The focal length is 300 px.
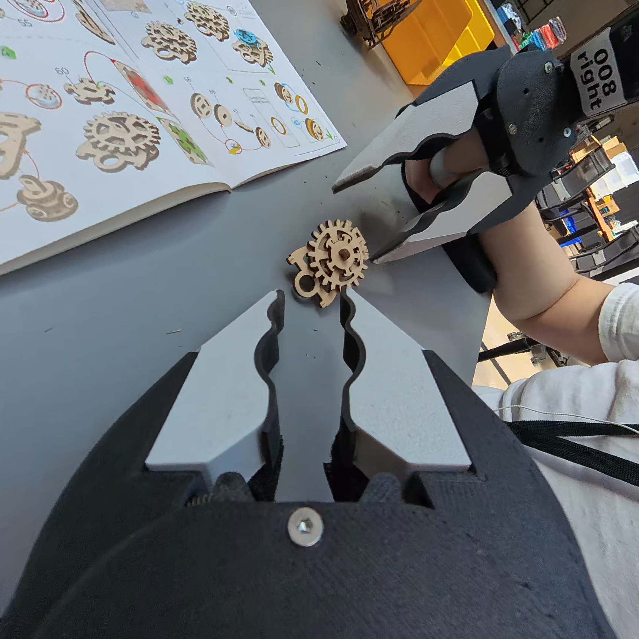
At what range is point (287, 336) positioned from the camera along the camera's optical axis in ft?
0.541

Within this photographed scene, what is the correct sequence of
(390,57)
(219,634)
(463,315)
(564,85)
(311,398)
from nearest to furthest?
(219,634) < (311,398) < (564,85) < (463,315) < (390,57)

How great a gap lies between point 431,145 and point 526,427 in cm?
25.4

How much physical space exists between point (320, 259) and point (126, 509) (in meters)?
0.142

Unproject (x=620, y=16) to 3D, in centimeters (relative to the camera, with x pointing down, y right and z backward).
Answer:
(-15.1, 15.0, -15.2)

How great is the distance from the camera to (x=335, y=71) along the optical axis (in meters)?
0.314

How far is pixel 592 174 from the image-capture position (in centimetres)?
297.4

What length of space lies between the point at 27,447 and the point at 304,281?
0.136 m

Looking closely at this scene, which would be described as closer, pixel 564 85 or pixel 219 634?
pixel 219 634

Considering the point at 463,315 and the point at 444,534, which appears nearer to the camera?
the point at 444,534

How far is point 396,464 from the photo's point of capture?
0.212 ft

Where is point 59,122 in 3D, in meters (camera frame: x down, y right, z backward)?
(-0.074, -0.097, -0.110)

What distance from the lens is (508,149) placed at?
19.4cm

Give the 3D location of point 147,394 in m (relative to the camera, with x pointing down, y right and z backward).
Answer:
(0.020, -0.046, -0.079)

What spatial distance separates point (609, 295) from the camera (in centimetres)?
33.7

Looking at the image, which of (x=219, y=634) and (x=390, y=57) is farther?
(x=390, y=57)

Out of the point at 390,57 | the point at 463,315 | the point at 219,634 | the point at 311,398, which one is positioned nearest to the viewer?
the point at 219,634

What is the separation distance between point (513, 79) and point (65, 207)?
0.245 metres

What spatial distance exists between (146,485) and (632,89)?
0.271 metres

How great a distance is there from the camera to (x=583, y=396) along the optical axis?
0.289 metres

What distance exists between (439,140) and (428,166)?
0.203 feet

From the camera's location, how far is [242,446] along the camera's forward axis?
0.068 meters

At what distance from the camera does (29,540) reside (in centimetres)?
8.4
